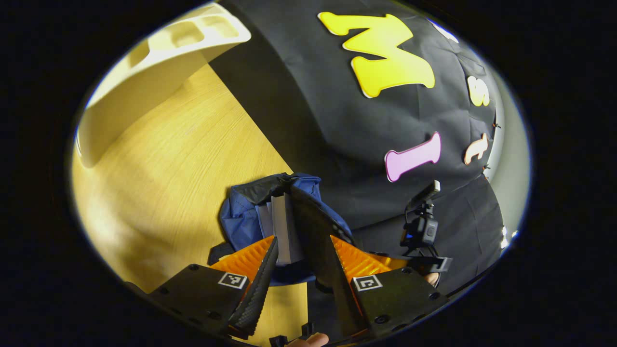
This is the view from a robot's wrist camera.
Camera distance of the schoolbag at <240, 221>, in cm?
about 23.5 cm
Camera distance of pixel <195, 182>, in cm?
about 20.4 cm
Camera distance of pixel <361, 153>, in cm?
about 49.3 cm
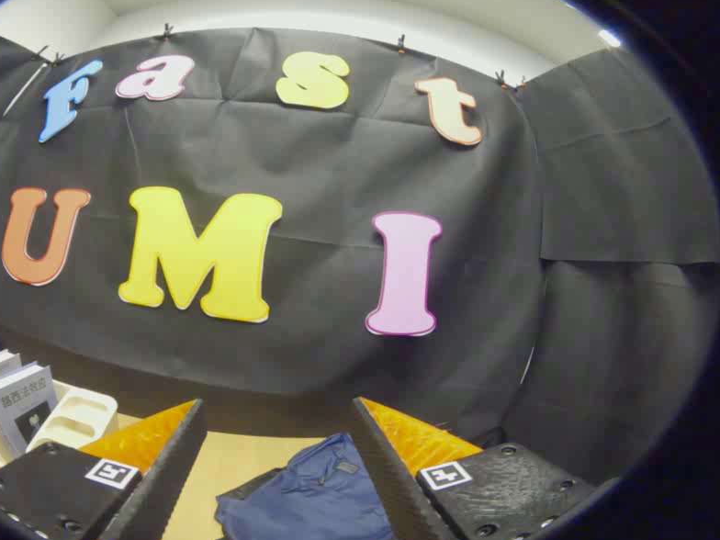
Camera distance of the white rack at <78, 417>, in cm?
about 25.0 cm
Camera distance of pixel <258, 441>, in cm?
about 56.1 cm
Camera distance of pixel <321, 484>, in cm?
about 41.4 cm
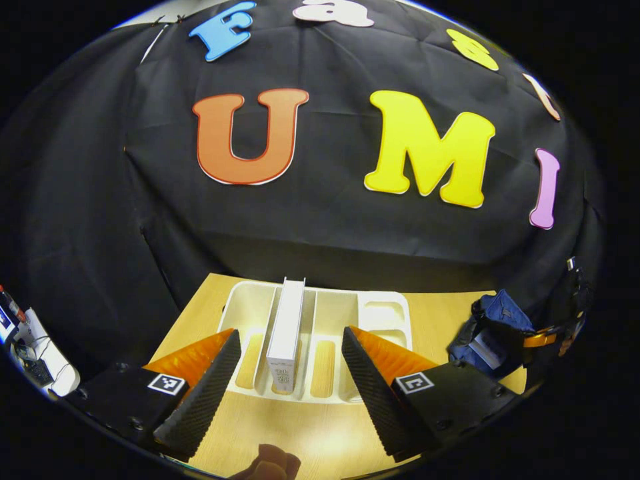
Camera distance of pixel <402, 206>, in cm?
about 49.4 cm
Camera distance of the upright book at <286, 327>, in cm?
about 25.6 cm
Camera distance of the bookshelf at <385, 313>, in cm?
about 37.4 cm
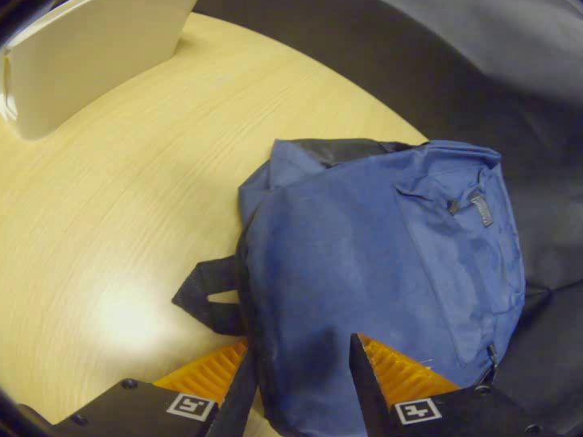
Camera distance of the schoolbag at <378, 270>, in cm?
about 19.0 cm
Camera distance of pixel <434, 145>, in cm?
about 26.0 cm
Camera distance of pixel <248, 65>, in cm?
about 29.0 cm
